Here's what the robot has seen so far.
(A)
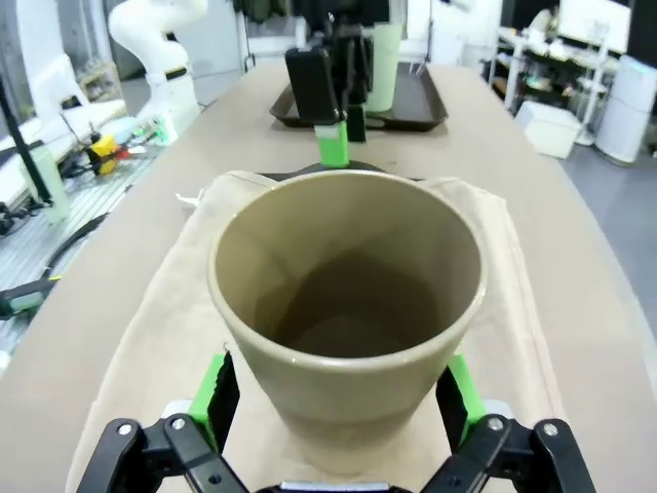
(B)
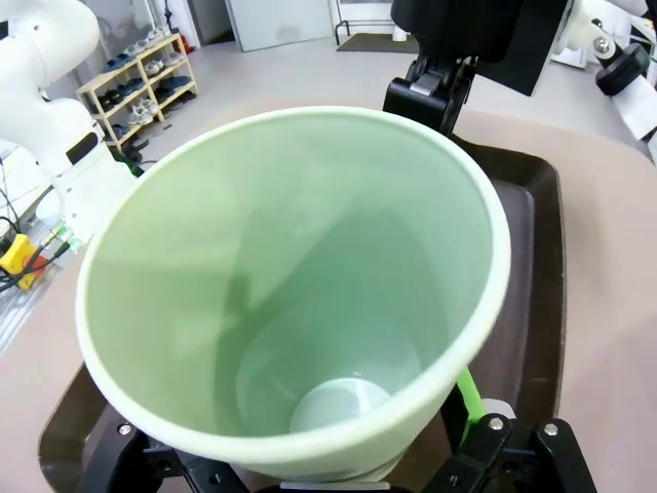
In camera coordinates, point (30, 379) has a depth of 23.9 centimetres.
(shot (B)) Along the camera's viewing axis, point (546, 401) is 16.3 centimetres out.
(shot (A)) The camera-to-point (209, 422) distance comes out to 9.9 centimetres.
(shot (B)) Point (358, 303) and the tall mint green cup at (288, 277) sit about 3.1 centimetres from each other.
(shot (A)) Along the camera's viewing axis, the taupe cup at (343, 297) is 15.0 centimetres out.
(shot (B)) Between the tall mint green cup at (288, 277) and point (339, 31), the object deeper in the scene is point (339, 31).
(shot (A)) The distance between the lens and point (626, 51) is 206.4 centimetres.
